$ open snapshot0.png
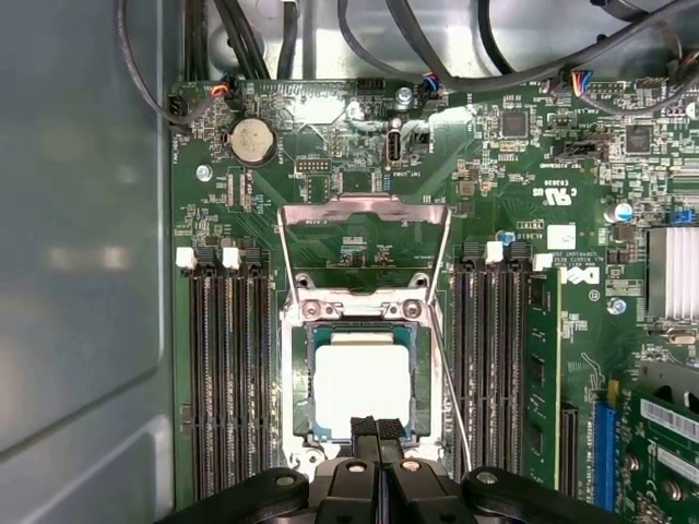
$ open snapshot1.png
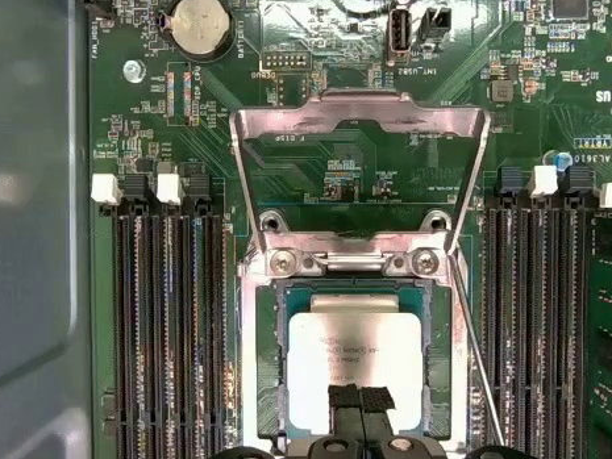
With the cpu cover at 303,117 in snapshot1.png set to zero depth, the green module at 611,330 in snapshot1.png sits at 3 cm.
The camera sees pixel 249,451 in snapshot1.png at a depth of 11 cm.
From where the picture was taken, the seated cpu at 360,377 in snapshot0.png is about 20 cm away.
